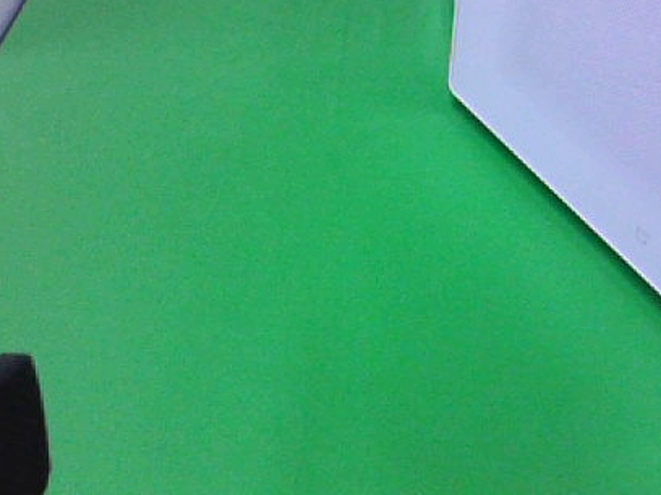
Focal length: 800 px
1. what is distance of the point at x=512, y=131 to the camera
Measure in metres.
0.487 metres
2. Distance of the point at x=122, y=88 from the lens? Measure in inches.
22.6 inches
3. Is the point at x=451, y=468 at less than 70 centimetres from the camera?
Yes
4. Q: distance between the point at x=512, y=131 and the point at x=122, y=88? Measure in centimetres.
27.7 centimetres
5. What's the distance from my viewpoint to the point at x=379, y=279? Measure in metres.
0.453 metres
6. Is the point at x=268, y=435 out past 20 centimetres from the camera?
Yes
